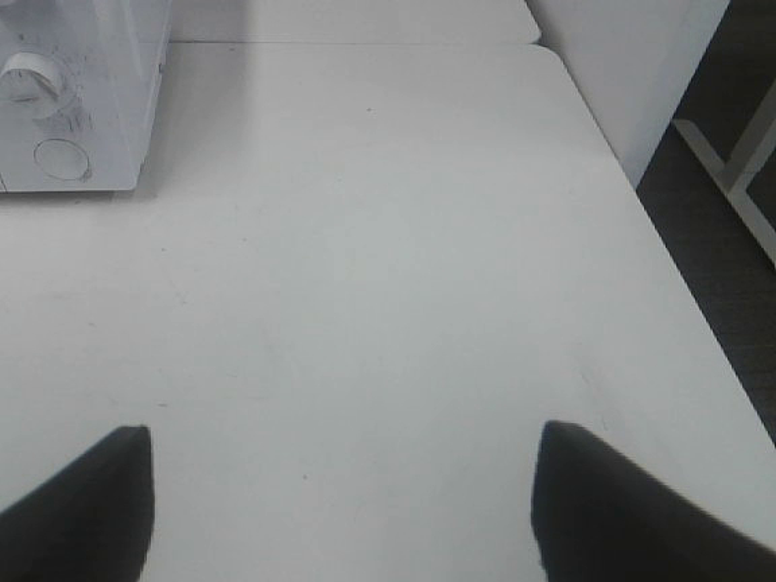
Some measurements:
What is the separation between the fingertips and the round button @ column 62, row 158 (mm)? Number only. 426
